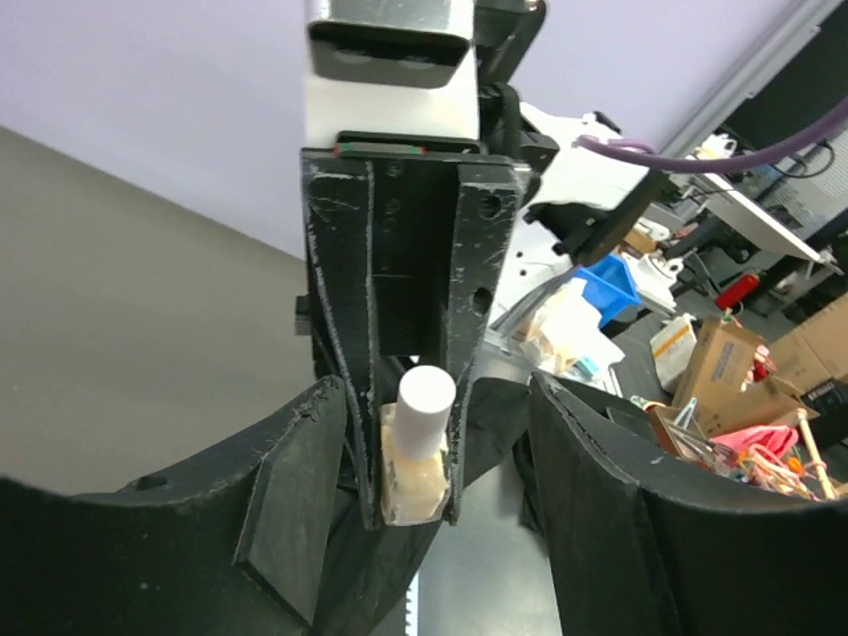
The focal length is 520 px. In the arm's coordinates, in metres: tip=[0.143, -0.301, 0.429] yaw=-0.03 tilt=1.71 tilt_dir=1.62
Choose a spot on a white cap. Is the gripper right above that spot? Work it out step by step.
White cap: pixel (428, 387)
Going straight down, the gripper lands at: (434, 385)
Error right in the picture ≈ -0.003 m
Error up in the picture ≈ -0.004 m
Picture right, in the arm's axes = (cos(yaw), sin(yaw)) = (cos(-0.03), sin(-0.03)) = (1.000, -0.030)
Picture up, in the arm's axes = (-sin(yaw), cos(yaw)) = (0.030, 1.000)
Move = error right * picture right + error up * picture up = -0.003 * (1.000, -0.030) + (-0.004) * (0.030, 1.000) = (-0.003, -0.004) m
New position = tip + move = (0.143, -0.301) + (-0.003, -0.004) = (0.140, -0.305) m
Distance to move = sqrt((-0.003)^2 + (-0.004)^2) = 0.005 m
Lined up (within 0.02 m)? 0.005 < 0.02, so yes
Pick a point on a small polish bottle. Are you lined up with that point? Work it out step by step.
Small polish bottle: pixel (416, 484)
Going straight down, the gripper lands at: (434, 385)
Error right in the picture ≈ 0.011 m, after correcting for the viewing angle (in raw pixels, the point is left of the landing spot)
Error up in the picture ≈ -0.011 m
Picture right, in the arm's axes = (cos(yaw), sin(yaw)) = (cos(-0.03), sin(-0.03)) = (1.000, -0.030)
Picture up, in the arm's axes = (-sin(yaw), cos(yaw)) = (0.030, 1.000)
Move = error right * picture right + error up * picture up = 0.011 * (1.000, -0.030) + (-0.011) * (0.030, 1.000) = (0.011, -0.011) m
New position = tip + move = (0.143, -0.301) + (0.011, -0.011) = (0.154, -0.312) m
Distance to move = sqrt(0.011^2 + (-0.011)^2) = 0.016 m
Lined up (within 0.02 m)? 0.016 < 0.02, so yes
